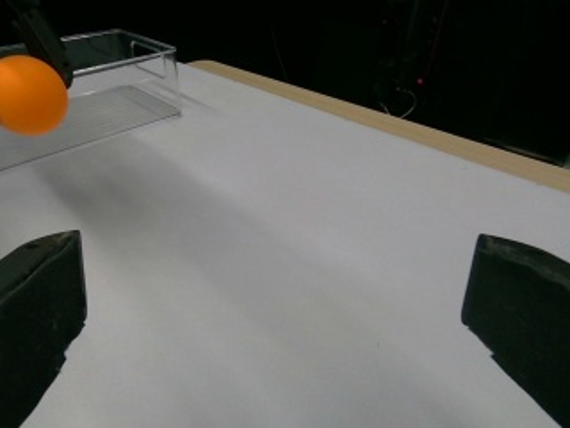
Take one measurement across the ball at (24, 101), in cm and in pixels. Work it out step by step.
Actual size ≈ 3.9 cm
Edges: (24, 56), (24, 134)
Size in the image = 134 − 56 = 78 px
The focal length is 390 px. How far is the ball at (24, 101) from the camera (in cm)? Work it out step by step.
Distance from the camera = focal length × actual size ÷ size in the image = 390 × 3.9 ÷ 78 = 19.5 cm
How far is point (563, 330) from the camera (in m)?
0.07
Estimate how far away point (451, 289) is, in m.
0.24
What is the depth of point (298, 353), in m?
0.20
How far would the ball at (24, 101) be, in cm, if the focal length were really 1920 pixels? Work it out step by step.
Distance from the camera = focal length × actual size ÷ size in the image = 1920 × 3.9 ÷ 78 = 96.0 cm
